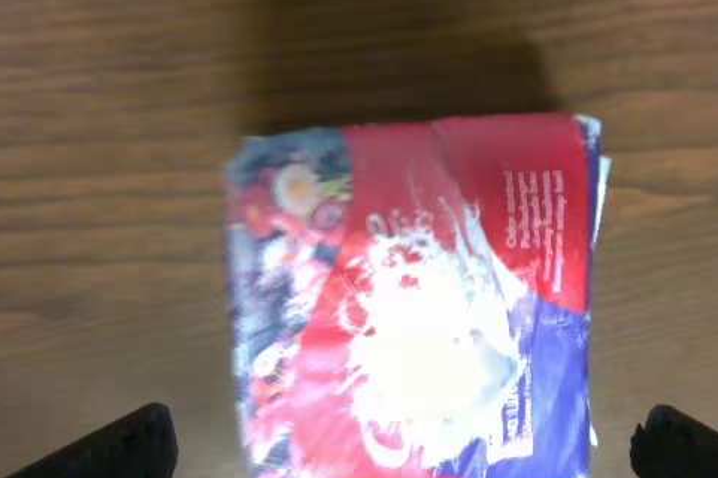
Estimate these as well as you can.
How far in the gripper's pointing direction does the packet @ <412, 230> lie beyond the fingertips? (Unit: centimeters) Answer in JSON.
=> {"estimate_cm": 5.6}
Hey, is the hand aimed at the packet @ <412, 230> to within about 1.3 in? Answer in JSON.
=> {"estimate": true}
